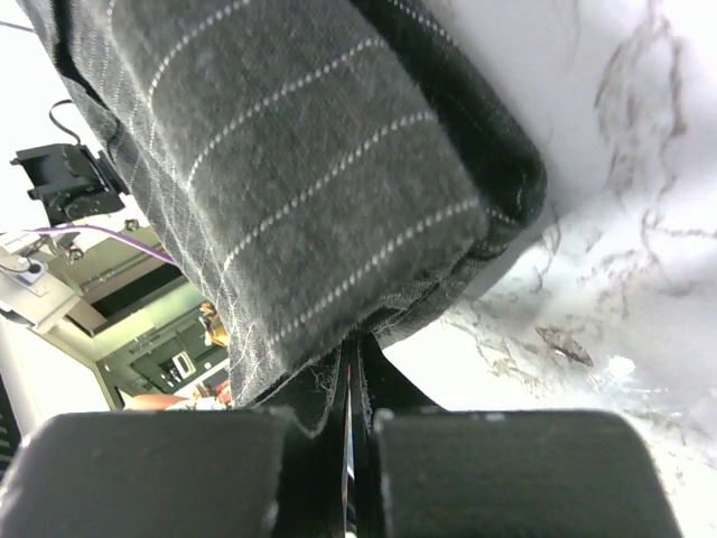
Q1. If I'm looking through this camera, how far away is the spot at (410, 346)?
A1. 0.18 meters

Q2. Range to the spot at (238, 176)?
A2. 0.07 meters

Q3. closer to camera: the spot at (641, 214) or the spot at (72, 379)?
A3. The spot at (641, 214)

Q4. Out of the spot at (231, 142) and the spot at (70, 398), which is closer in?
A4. The spot at (231, 142)

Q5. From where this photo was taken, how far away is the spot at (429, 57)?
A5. 0.07 meters

